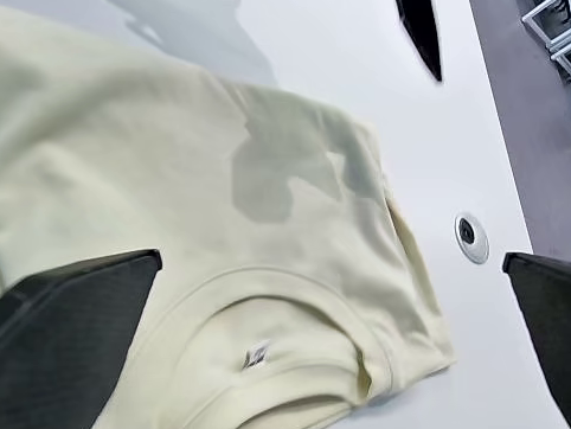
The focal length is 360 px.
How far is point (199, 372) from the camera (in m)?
0.178
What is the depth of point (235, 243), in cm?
21.2
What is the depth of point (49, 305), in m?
0.058
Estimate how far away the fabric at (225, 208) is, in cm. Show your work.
Real span ~ 25.6 cm
Endpoints: (0, 267), (380, 168)
Span in pixels = sqrt((380 - 0)**2 + (267 - 168)**2) = 393 px
Distance = focal length * real span / span in pixels = 360 * 25.6 / 393 = 23.5 cm
